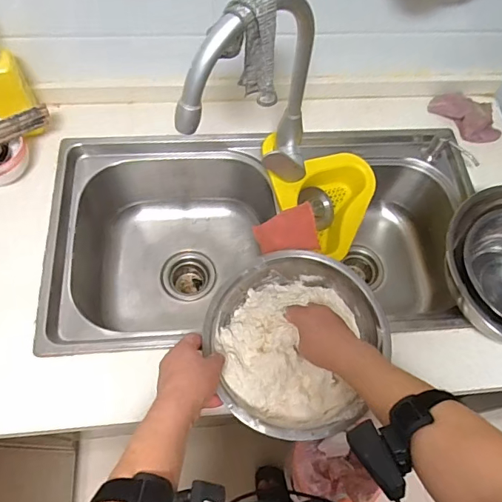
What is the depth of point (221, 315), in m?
0.553
